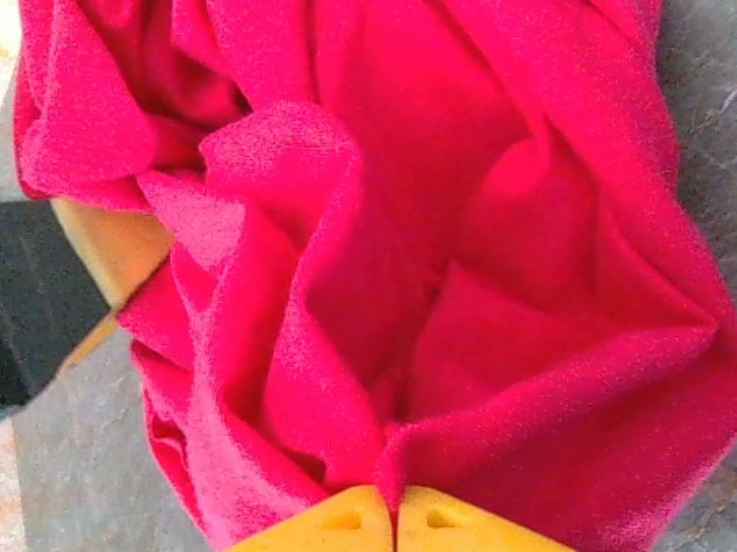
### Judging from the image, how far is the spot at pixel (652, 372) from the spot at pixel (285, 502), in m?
0.074 m

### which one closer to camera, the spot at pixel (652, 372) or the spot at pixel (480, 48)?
the spot at pixel (652, 372)

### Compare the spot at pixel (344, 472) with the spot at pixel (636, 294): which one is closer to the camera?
the spot at pixel (344, 472)

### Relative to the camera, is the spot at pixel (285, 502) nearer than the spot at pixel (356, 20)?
yes

